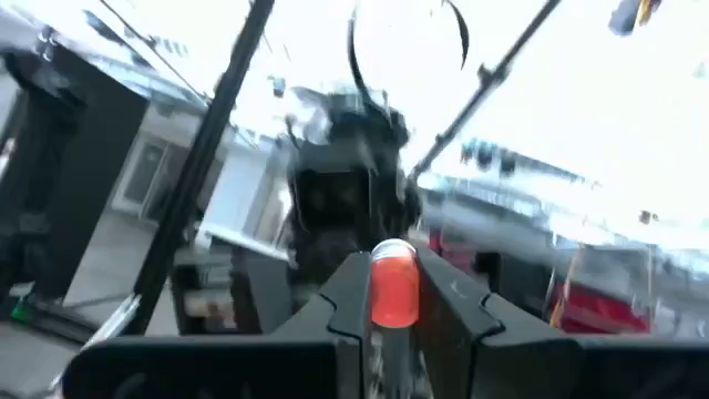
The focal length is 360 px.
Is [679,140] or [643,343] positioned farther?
[679,140]

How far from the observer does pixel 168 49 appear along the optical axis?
382.3 centimetres

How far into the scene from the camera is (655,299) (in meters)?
3.941

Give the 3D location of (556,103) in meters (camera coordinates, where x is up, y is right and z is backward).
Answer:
(0.792, 1.630, -2.897)

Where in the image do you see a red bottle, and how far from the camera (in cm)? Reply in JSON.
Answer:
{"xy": [394, 285], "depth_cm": 9.2}

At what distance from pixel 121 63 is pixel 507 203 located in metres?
4.744

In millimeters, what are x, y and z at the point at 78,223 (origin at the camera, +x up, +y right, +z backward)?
(-148, -1820, -2303)

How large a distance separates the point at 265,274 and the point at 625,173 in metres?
4.188

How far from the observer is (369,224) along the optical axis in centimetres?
21.4

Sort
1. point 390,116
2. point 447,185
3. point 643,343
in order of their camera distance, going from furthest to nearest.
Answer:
point 447,185
point 390,116
point 643,343

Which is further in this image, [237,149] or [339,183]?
[237,149]

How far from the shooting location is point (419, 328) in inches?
3.62

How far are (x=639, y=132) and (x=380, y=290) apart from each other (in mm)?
3706

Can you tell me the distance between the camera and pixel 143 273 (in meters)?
0.589

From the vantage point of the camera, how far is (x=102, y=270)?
3.301 meters

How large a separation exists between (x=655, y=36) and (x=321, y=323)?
2.892 metres

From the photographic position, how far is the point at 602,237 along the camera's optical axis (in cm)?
416.0

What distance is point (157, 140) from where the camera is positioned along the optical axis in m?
4.207
